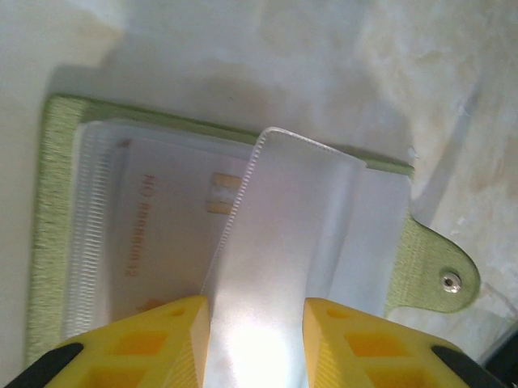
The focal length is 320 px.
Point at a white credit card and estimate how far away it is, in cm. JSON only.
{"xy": [176, 190], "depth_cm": 8.4}
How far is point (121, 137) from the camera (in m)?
0.077
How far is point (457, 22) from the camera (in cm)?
16.4
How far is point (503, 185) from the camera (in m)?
0.239
